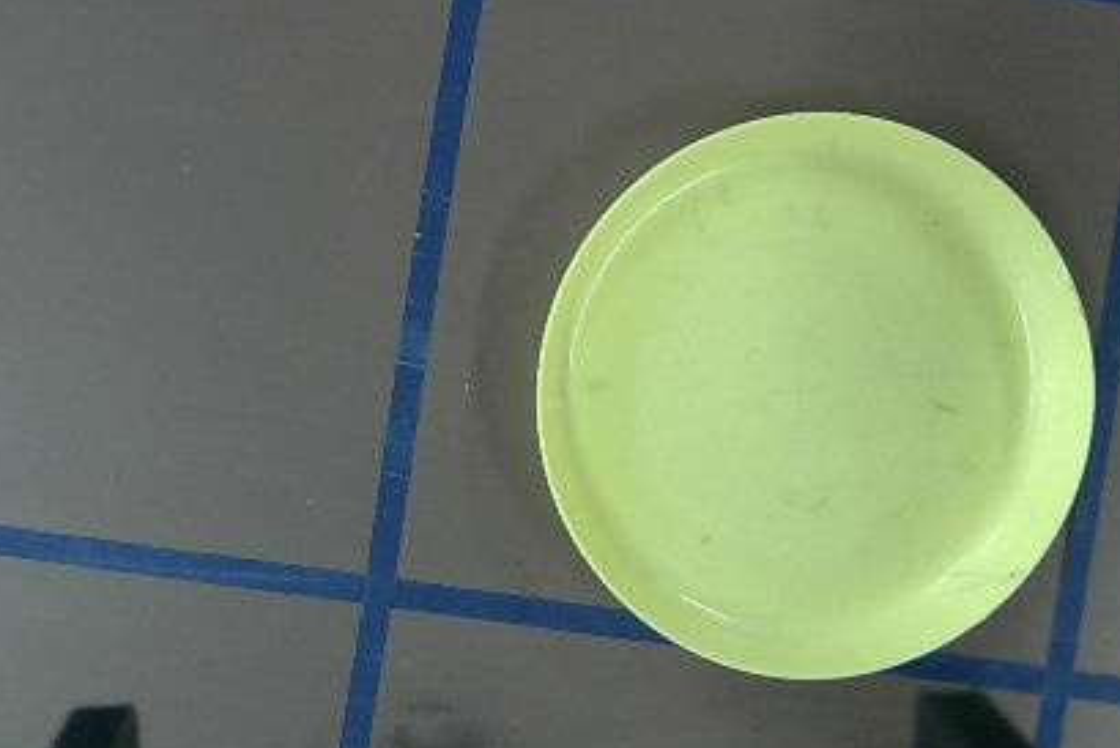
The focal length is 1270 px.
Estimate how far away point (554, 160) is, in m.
0.42
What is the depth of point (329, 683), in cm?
42.3
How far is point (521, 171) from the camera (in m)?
0.42
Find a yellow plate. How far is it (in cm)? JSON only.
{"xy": [817, 393], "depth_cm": 42.5}
